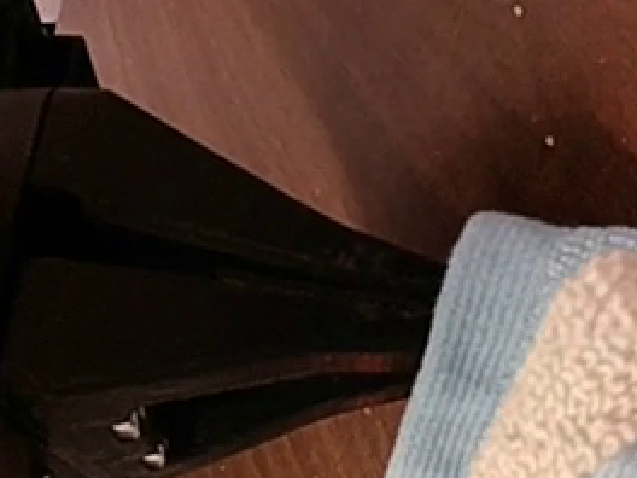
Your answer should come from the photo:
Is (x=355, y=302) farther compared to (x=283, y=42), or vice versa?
(x=283, y=42)

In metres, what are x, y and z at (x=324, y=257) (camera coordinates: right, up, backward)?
(0.001, -0.003, -0.120)

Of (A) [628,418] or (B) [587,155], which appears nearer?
(A) [628,418]

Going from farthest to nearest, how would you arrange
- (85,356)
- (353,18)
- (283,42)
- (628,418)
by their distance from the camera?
(283,42), (353,18), (85,356), (628,418)

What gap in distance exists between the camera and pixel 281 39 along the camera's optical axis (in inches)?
8.42

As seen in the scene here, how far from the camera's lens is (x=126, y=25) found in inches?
13.45

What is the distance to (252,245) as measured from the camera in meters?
0.117

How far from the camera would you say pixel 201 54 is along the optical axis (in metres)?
0.264

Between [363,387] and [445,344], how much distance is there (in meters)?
0.019

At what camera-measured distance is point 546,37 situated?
13.0cm

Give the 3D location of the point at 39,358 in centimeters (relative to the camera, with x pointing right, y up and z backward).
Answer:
(-3.6, -1.5, -10.1)

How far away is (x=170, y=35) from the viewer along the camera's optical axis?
0.290 meters

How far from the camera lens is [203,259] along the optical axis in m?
0.116

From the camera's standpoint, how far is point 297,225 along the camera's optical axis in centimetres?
12.1

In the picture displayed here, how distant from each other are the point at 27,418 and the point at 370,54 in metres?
0.109

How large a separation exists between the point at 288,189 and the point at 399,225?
49 mm

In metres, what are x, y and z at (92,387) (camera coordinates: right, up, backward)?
(-0.030, -0.019, -0.103)

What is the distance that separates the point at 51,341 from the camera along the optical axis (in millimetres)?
103

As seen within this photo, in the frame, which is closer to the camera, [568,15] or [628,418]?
[628,418]

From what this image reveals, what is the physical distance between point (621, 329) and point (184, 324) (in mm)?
61

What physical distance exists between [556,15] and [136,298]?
0.080m

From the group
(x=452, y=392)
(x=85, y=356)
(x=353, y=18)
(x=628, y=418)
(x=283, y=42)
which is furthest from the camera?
(x=283, y=42)

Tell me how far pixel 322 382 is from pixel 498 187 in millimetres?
46
